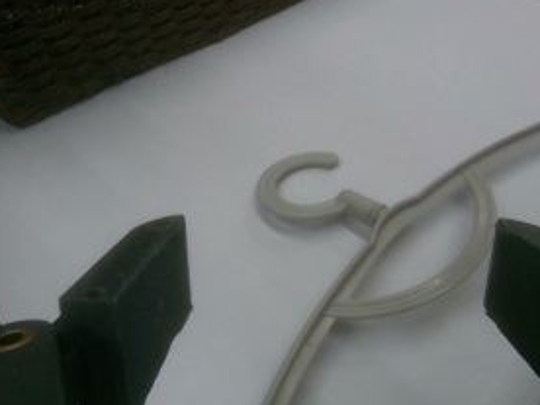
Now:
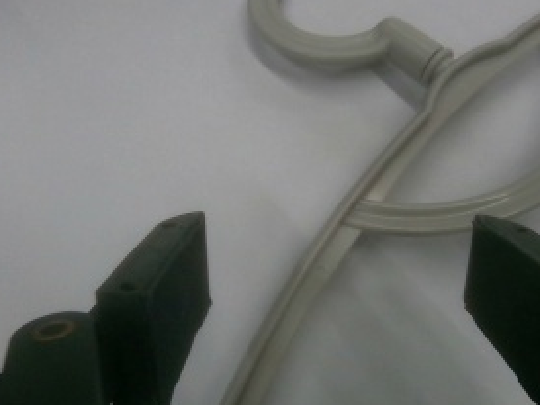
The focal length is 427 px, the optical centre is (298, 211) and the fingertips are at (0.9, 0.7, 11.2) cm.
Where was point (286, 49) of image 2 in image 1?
[282, 215]
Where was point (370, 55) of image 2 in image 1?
[335, 213]
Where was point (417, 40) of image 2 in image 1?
[363, 200]
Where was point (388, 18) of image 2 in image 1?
[344, 190]
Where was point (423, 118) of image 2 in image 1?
[370, 245]
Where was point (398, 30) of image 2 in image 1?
[350, 196]
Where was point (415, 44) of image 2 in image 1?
[362, 203]
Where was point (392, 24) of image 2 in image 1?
[346, 193]
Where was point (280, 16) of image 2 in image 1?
[277, 195]
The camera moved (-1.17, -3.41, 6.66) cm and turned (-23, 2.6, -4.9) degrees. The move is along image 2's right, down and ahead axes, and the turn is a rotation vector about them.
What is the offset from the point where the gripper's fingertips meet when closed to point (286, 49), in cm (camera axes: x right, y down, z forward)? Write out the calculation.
Same point in image 1: (282, 215)
Lens distortion: small, but the point shifts too little to triangulate reliably
Depth by eye ≈ 15.3 cm
Right of the camera = (x - centre x) · depth / focal length = (286 - 298) · 15.3 / 427 = -0.4 cm
Down from the camera = (y - centre y) · depth / focal length = (49 - 211) · 15.3 / 427 = -5.8 cm
Offset = (right, down, depth) - fingertips = (-0.4, -5.8, 15.3) - (0.9, 0.7, 11.2) = (-1.3, -6.5, 4.1) cm
If I closed now, would that point be between the fingertips? no
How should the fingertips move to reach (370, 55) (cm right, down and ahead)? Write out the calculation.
Same point in image 1: (335, 213)
Lens distortion: small
Without the rotation = (335, 213) rotated by (23, -2.6, 4.9) degrees = (325, 35)
Parallax in x = 325 - 370 = -45 px
Pixels from centre = 325 - 298 = 27 px
Depth = (focal length · move right - pixels from centre · move ahead) / parallax = (427 · (-1.17) - 27 · 6.66) / (-45) = (-499.59 - 179.82) / (-45) = -679.41 / (-45) = 15.1 cm
Right of the camera = (x - centre x) · depth / focal length = (370 - 298) · 15.1 / 427 = 2.5 cm
Down from the camera = (y - centre y) · depth / focal length = (55 - 211) · 15.1 / 427 = -5.5 cm
Offset = (right, down, depth) - fingertips = (2.5, -5.5, 15.1) - (0.9, 0.7, 11.2) = (1.6, -6.2, 3.9) cm
If I closed now, would that point be between the fingertips? no
